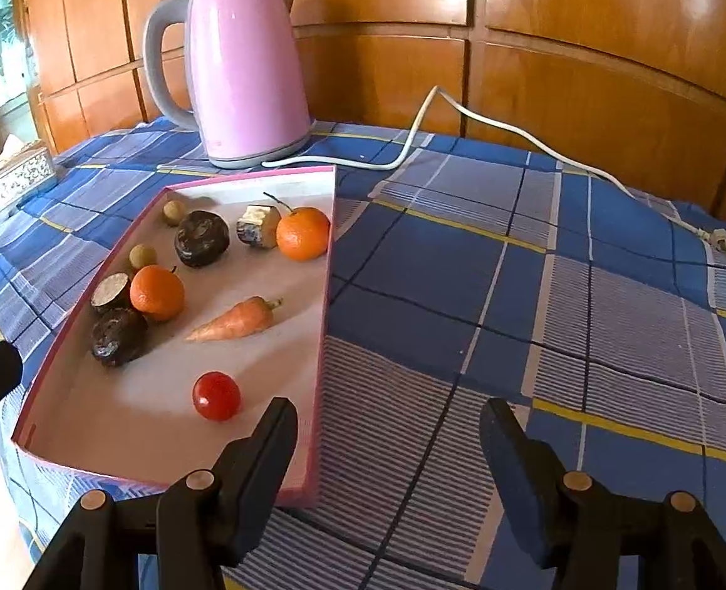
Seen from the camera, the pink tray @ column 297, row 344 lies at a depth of twenty-two centimetres.
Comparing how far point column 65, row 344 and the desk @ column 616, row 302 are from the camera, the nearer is point column 65, row 344.
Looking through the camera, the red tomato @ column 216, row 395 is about eighteen centimetres away.
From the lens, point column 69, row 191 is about fifty centimetres away.
